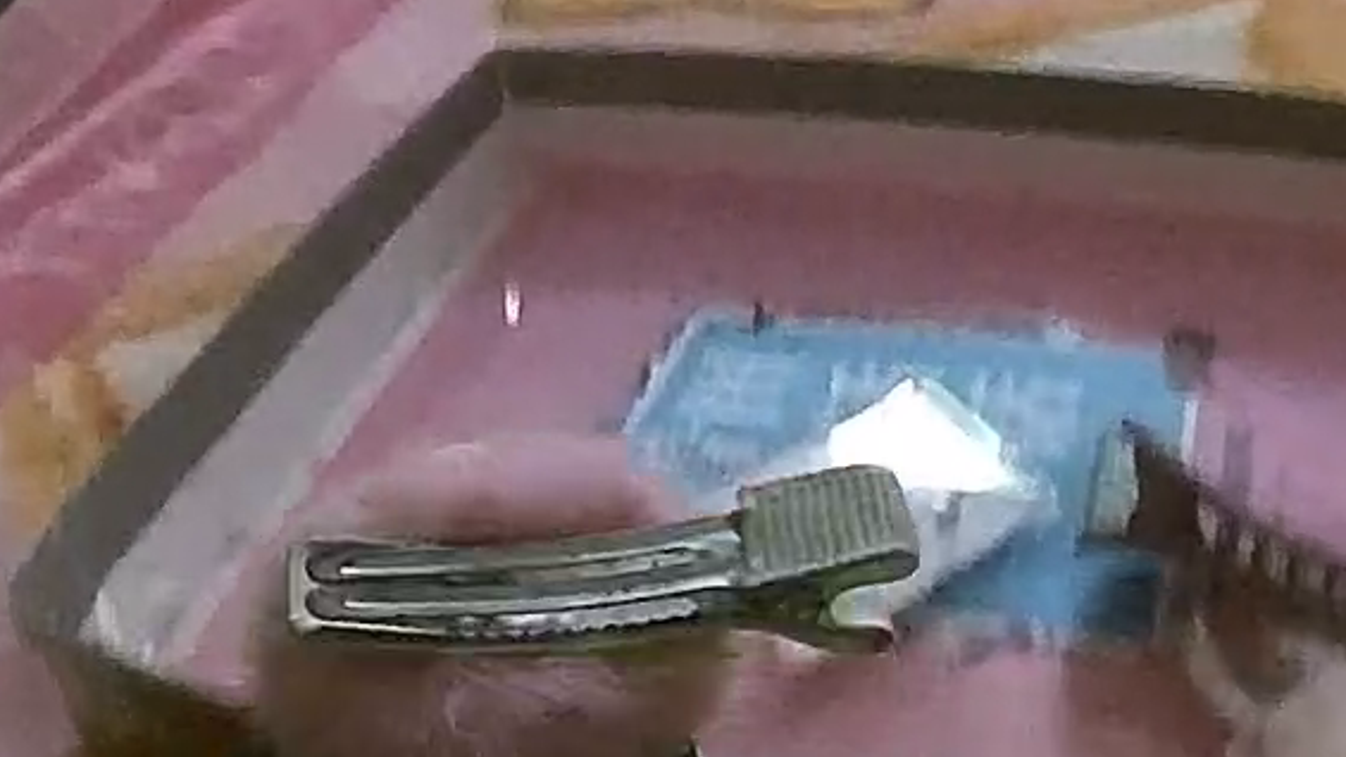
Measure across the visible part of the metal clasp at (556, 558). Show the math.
True span ~ 4.9 cm
Edge pixels: (289, 558), (923, 558)
Span in the image = 923 - 289 = 634 px
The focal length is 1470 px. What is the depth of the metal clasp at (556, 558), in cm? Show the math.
Depth = focal length * true span / span in the image = 1470 * 4.9 / 634 = 11.4 cm
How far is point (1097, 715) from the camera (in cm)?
23.7
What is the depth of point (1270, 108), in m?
0.314
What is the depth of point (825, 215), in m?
0.372
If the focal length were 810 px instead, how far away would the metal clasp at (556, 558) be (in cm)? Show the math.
Depth = focal length * true span / span in the image = 810 * 4.9 / 634 = 6.3 cm
